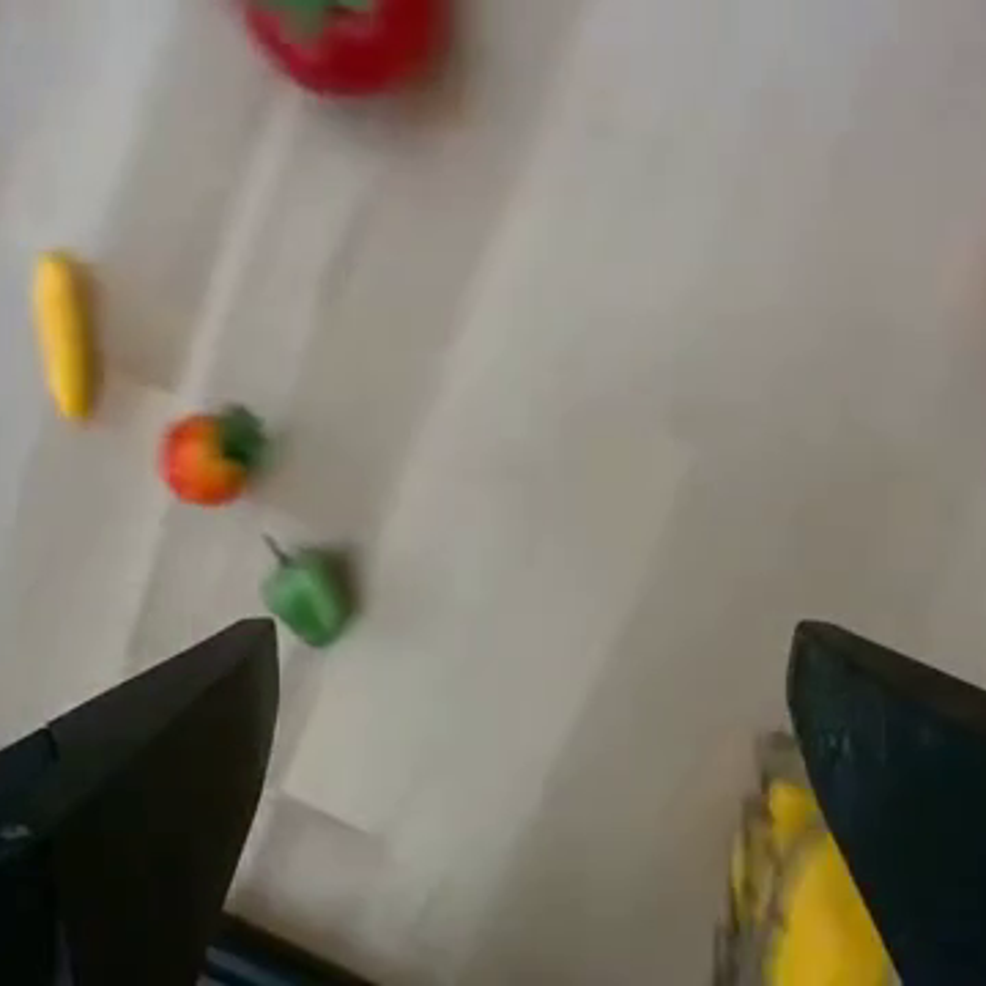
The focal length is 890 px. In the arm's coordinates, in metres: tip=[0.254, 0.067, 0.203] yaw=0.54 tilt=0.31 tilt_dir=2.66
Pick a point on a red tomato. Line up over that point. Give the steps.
Red tomato: pixel (354, 45)
Going straight down, the gripper lands at: (591, 504)
Gap right in the picture ≈ -0.071 m
Gap up in the picture ≈ 0.143 m
Picture right, in the arm's axes = (cos(yaw), sin(yaw)) = (cos(0.54), sin(0.54)) = (0.858, 0.514)
Picture up, in the arm's axes = (-sin(yaw), cos(yaw)) = (-0.514, 0.858)
Move = gap right * picture right + gap up * picture up = -0.071 * (0.858, 0.514) + 0.143 * (-0.514, 0.858) = (-0.134, 0.086) m
Goal = tip + move = (0.254, 0.067) + (-0.134, 0.086) = (0.120, 0.153) m
Length of the move = sqrt((-0.134)^2 + 0.086^2) = 0.159 m
Lined up already (within 0.02 m)? 0.159 >= 0.02, so no
